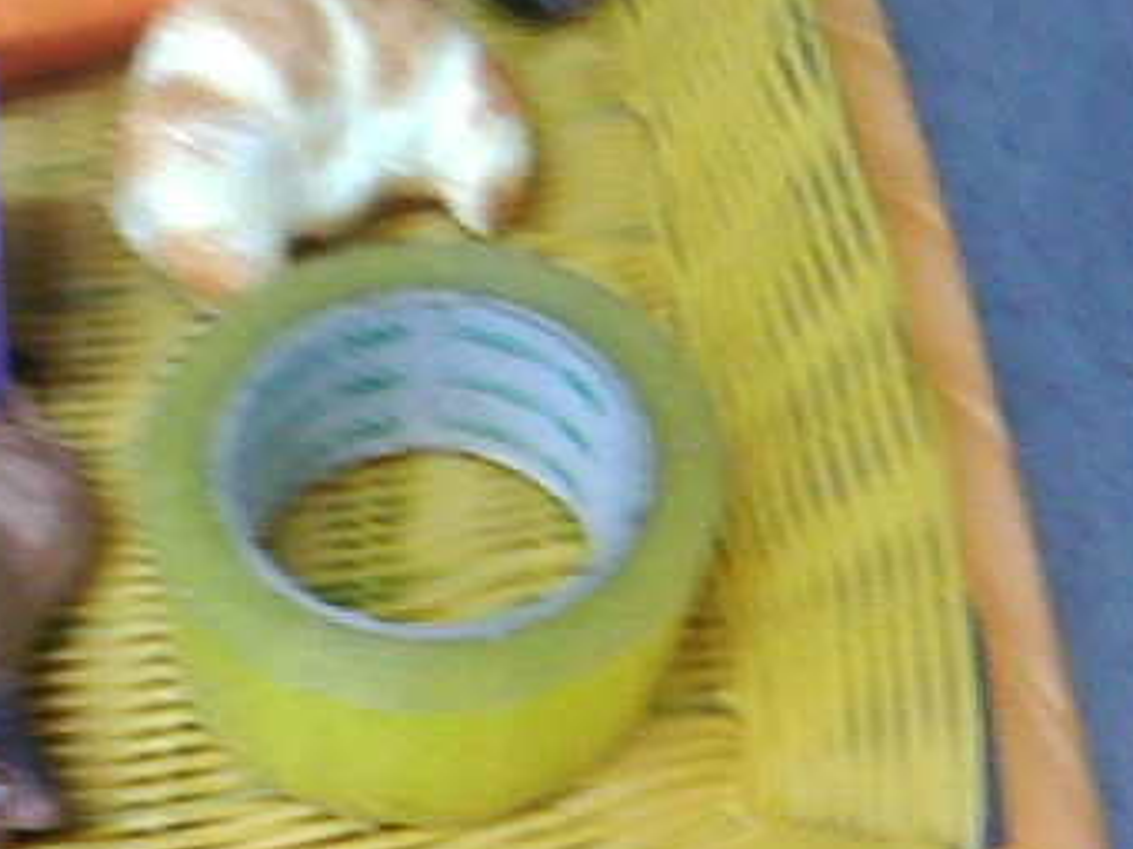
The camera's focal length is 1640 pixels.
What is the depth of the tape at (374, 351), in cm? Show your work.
True size ≈ 12.0 cm
Opposite edges: (304, 798), (521, 254)
Apparent size = sqrt((521 - 304)^2 + (798 - 254)^2) = 586 px
Depth = focal length * true size / apparent size = 1640 * 12.0 / 586 = 33.6 cm
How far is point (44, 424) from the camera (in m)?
0.36
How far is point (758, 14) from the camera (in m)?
0.38
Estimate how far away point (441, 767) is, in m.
0.30
